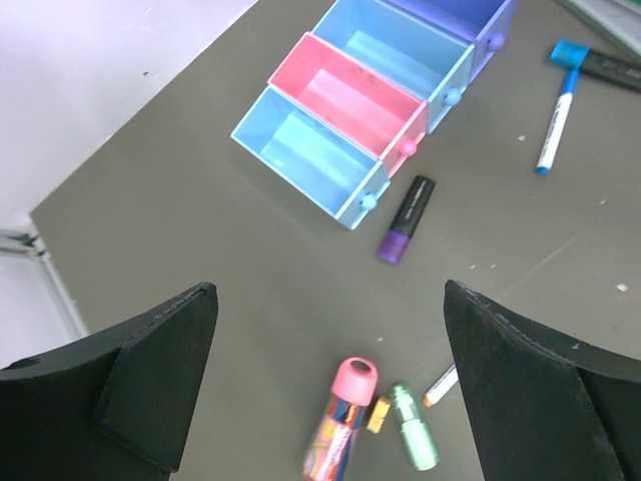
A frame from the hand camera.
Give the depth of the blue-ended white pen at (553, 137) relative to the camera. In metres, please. About 0.423 metres.
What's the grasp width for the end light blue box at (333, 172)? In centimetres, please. I'd estimate 8.6 centimetres.
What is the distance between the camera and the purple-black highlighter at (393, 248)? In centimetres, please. The camera is 43.9 centimetres from the purple-black highlighter at (393, 248).
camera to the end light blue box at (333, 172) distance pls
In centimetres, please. It's 48.5 centimetres away.
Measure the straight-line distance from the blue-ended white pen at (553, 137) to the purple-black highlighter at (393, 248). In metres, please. Roughly 0.211 metres in a straight line.
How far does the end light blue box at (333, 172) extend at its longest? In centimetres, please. I'd say 18.5 centimetres.
